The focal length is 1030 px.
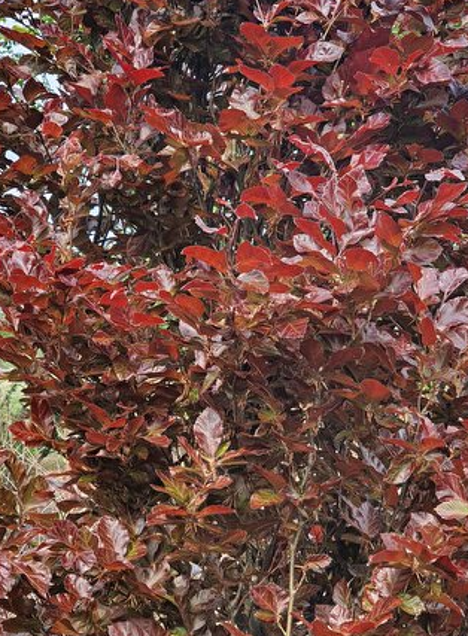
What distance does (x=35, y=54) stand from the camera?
2.46m

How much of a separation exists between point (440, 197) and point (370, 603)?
730 mm

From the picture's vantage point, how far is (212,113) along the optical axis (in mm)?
2413

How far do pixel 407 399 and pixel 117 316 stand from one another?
575mm

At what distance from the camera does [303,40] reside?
7.15 ft

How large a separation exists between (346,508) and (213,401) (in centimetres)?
35

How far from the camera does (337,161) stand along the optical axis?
2.19 meters

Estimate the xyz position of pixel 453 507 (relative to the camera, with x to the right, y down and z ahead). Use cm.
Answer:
(38, 33, 176)

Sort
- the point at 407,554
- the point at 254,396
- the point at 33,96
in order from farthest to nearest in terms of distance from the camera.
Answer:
the point at 33,96 → the point at 254,396 → the point at 407,554

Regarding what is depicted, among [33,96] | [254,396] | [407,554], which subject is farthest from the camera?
[33,96]

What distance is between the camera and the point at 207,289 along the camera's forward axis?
73.8 inches

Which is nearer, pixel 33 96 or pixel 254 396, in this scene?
pixel 254 396

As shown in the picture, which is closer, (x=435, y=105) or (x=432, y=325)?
(x=432, y=325)

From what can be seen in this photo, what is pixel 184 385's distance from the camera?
2025 millimetres

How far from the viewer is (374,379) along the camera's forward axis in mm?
1942

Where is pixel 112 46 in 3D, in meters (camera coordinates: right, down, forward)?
(-0.25, -0.56, 2.13)

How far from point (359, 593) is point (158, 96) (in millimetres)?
1222

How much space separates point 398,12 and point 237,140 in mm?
452

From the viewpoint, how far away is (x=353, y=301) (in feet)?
6.03

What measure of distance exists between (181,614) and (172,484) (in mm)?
311

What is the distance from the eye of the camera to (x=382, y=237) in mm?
1789

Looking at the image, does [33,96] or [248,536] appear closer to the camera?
[248,536]

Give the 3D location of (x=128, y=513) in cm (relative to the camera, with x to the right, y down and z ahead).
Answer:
(-22, 41, 215)
